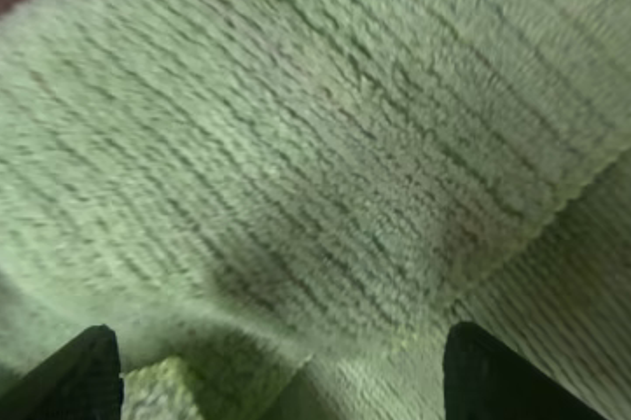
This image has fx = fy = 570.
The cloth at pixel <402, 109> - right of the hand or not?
yes

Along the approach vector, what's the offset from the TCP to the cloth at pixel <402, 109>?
3.9 centimeters

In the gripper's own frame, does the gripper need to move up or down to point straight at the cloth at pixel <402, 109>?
up

